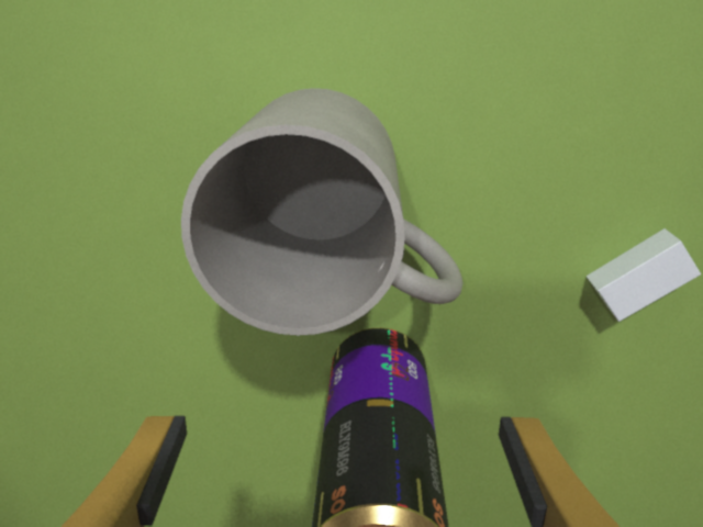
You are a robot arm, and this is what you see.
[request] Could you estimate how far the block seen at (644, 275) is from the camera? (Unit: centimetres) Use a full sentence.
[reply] Measured from the camera, the block seen at (644, 275) is 29cm away.
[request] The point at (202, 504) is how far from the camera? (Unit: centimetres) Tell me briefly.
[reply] The camera is separated from the point at (202, 504) by 38cm.
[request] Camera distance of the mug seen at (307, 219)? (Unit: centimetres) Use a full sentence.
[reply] Along the camera's viewing axis, the mug seen at (307, 219) is 30cm out.
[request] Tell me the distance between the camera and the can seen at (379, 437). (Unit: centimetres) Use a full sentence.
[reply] Measured from the camera, the can seen at (379, 437) is 24cm away.
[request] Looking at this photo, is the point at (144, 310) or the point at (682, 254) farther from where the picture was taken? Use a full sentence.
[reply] Comparing the point at (682, 254) and the point at (144, 310), the more distant object is the point at (144, 310).
